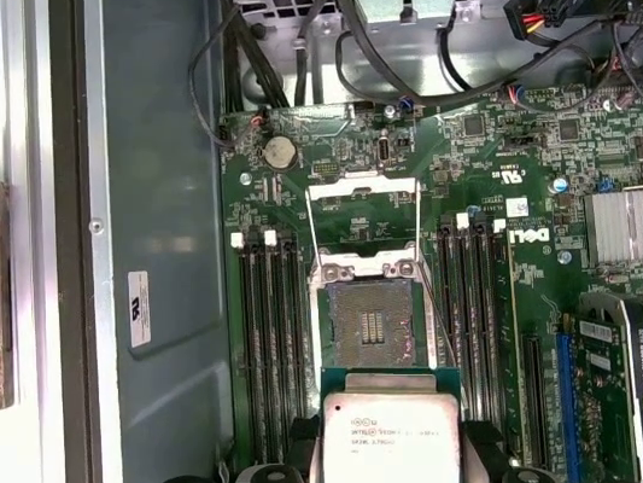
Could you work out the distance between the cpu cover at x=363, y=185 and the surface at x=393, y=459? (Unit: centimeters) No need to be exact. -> 19 cm
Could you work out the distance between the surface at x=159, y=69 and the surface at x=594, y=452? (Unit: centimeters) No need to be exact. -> 30 cm
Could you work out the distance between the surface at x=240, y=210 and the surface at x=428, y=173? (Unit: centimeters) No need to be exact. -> 12 cm
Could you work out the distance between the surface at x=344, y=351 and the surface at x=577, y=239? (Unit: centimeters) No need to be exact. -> 16 cm
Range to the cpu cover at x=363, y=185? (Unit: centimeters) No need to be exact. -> 30 cm
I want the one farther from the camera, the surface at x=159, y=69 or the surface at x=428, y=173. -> The surface at x=428, y=173
